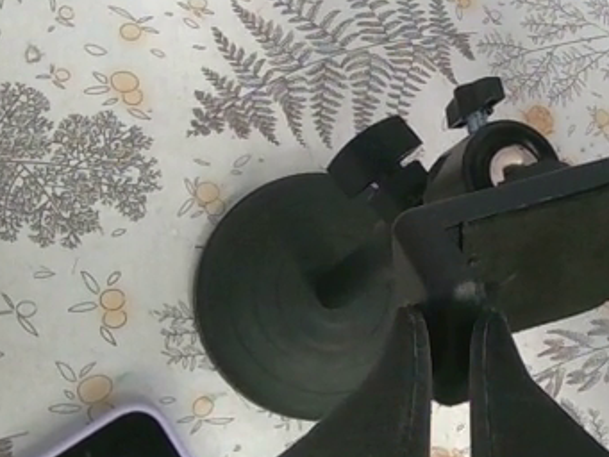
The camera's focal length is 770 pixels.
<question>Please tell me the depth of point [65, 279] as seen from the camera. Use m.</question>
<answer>Depth: 0.340 m.</answer>
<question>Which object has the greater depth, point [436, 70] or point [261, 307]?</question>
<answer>Farther: point [436, 70]</answer>
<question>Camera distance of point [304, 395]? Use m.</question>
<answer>Depth: 0.342 m.</answer>
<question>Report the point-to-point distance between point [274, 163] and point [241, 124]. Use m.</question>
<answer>roughly 0.023 m</answer>
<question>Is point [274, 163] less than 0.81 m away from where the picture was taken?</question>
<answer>yep</answer>
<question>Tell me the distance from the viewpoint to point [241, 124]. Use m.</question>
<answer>0.371 m.</answer>
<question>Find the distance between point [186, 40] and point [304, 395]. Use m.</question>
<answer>My estimate is 0.171 m.</answer>
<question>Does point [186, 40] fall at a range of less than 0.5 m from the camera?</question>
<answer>yep</answer>
